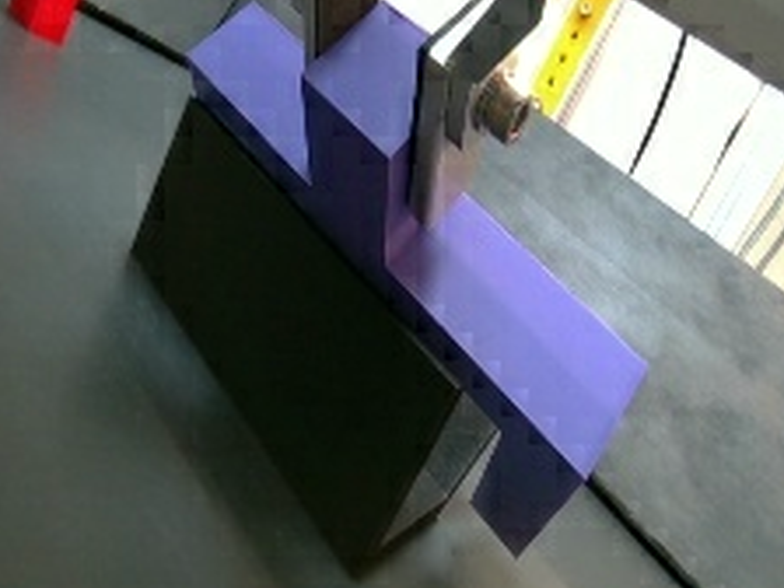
i need the depth for the object at pixel [278, 362]
I need it in centimetres.
16.2
What's the grasp width for the object at pixel [278, 362]? I need it in centimetres.
5.4
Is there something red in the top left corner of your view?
Yes, part of a red object is visible there.
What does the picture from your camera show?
A gripper's metal fingers are around the raised middle of an angular block, with a dark rectangular piece beside it on a grey surface and pale strips in the background.
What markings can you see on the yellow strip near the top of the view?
It has a row of small dark marks along it.
